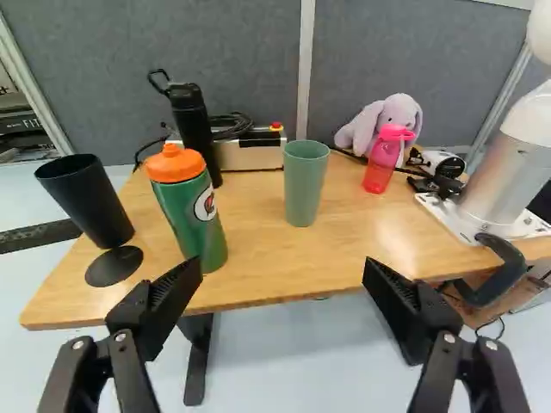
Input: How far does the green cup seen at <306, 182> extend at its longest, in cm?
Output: Approx. 18.5 cm
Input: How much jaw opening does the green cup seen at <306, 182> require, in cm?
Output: Approx. 7.7 cm
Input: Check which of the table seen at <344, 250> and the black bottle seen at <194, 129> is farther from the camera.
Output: The black bottle
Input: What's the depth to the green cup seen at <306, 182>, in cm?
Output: Approx. 38.8 cm
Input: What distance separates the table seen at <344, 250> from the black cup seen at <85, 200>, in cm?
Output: Approx. 47.3 cm
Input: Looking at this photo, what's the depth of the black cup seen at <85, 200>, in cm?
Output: Approx. 33.6 cm
